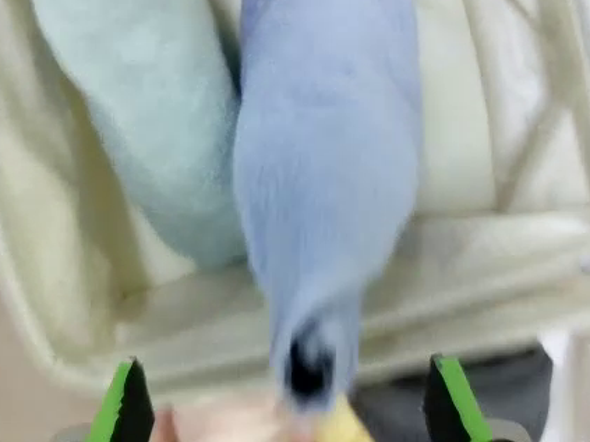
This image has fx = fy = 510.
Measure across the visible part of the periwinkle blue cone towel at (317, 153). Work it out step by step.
Real size ≈ 7.0 cm
Endpoints: (236, 149), (418, 158)
Size in pixels = √((418 − 236)² + (158 − 149)²) = 182 px
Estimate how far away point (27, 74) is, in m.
0.212
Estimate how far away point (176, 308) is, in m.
0.270
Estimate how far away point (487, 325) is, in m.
0.201
